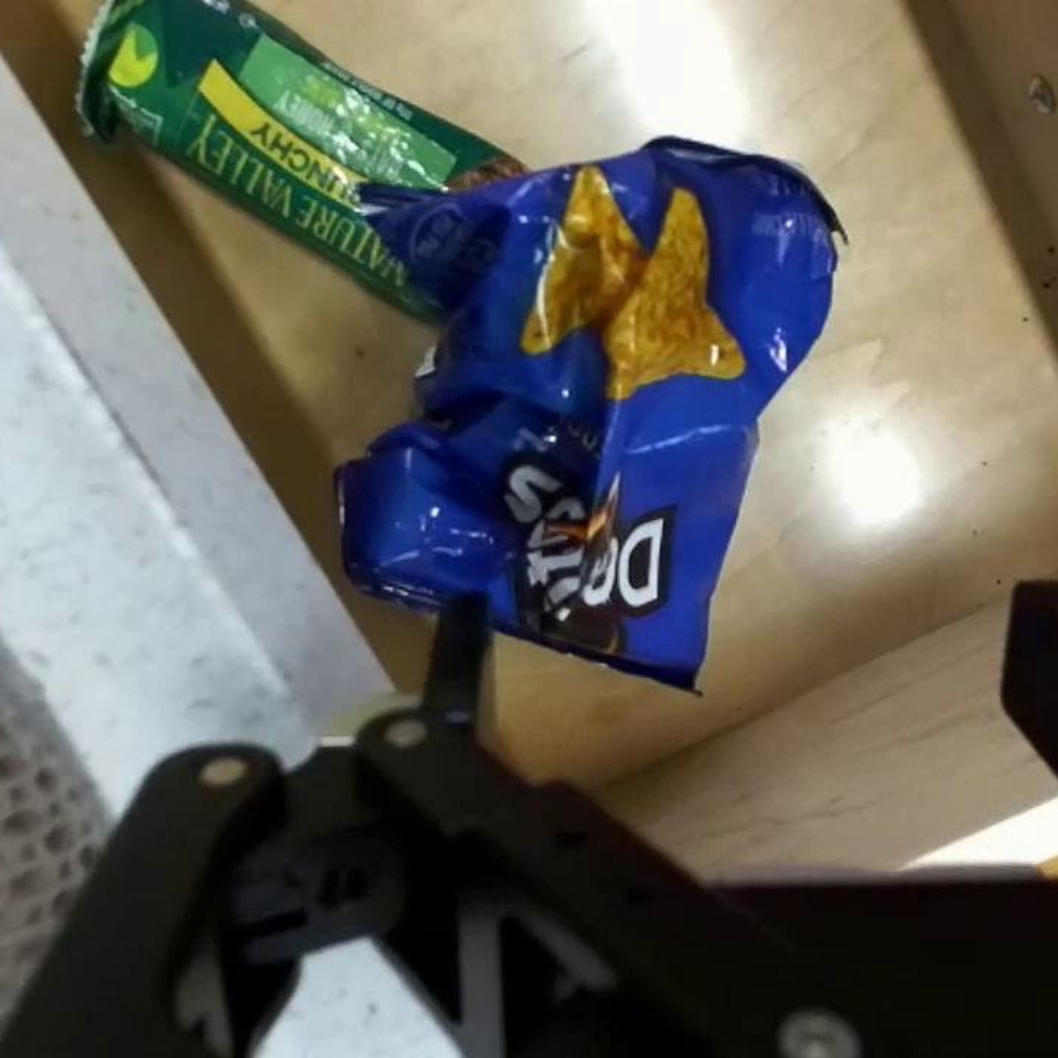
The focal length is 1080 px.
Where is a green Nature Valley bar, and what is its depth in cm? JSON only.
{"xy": [262, 131], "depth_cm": 26.6}
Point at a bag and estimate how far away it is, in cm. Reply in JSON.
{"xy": [631, 397], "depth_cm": 20.2}
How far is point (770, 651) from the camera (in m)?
0.301
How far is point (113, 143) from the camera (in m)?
0.279
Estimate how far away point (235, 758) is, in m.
0.112
